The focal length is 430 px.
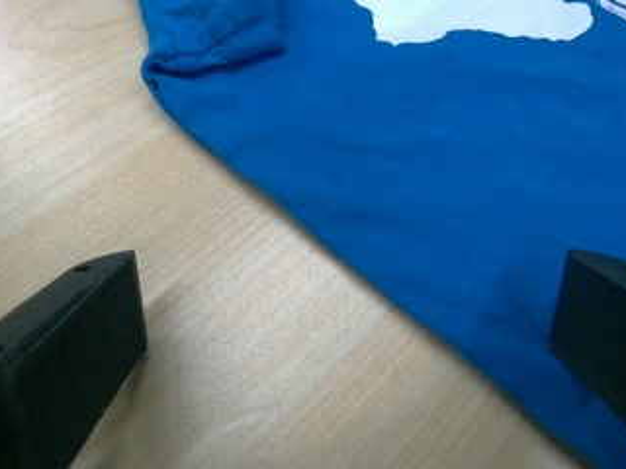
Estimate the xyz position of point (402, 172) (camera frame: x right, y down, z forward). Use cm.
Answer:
(2.4, -1.7, 11.5)

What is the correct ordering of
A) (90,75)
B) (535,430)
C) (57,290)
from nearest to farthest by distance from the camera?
1. (57,290)
2. (535,430)
3. (90,75)

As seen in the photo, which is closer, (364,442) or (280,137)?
(364,442)

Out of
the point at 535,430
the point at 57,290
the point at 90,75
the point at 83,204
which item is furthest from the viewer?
the point at 90,75

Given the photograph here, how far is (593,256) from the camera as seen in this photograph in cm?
7.8

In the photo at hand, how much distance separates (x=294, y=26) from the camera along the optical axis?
0.461 feet

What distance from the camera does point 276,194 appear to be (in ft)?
0.367

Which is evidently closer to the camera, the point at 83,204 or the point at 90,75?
the point at 83,204

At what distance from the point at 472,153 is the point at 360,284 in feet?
0.165

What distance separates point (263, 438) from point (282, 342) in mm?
20

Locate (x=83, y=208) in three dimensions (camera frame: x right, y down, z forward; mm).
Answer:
(-61, -7, 111)

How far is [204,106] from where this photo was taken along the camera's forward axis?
0.410 ft

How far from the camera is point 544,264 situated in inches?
3.74

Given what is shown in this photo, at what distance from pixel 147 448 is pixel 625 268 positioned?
0.317 ft

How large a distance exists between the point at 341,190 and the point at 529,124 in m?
0.060

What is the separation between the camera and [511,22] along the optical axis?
0.142 metres

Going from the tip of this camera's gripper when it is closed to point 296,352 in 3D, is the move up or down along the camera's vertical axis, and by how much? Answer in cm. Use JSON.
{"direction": "down", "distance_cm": 1.9}

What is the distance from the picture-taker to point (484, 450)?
86 mm

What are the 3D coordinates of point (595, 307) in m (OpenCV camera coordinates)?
(0.049, 0.013, 0.074)

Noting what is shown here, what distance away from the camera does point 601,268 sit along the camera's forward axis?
0.073 metres

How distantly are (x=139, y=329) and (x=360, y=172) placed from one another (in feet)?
0.218

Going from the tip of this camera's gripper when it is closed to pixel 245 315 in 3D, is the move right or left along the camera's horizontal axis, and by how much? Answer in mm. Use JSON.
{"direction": "left", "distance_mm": 25}

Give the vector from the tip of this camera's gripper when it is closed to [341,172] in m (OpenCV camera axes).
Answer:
(-0.002, -0.024, 0.001)

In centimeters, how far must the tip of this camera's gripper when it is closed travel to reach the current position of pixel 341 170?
2.5

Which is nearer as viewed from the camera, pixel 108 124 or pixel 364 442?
pixel 364 442

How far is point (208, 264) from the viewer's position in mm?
104

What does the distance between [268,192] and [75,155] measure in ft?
0.187
